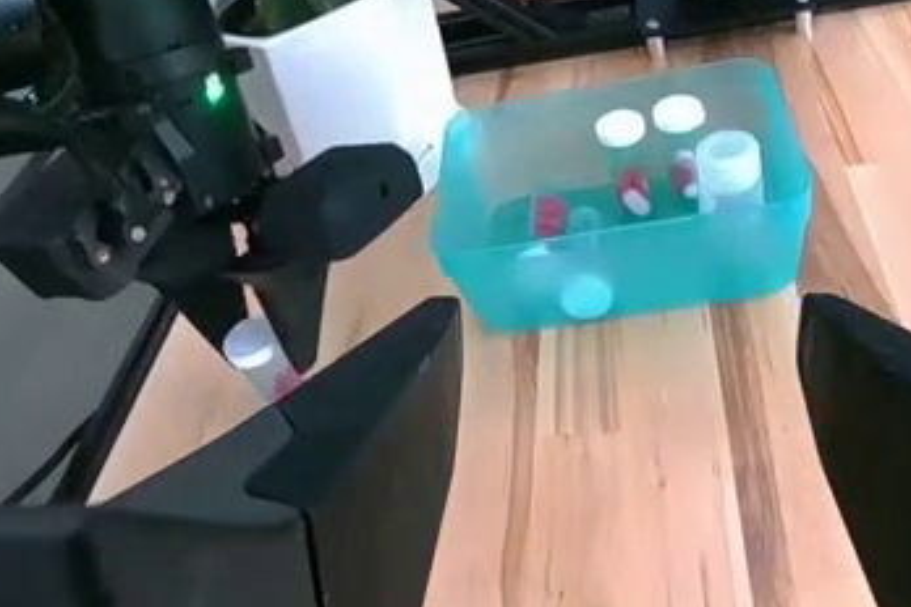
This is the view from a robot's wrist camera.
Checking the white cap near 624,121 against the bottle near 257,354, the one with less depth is the bottle.
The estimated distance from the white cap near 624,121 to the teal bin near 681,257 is 4 inches.
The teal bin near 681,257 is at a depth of 16 inches.
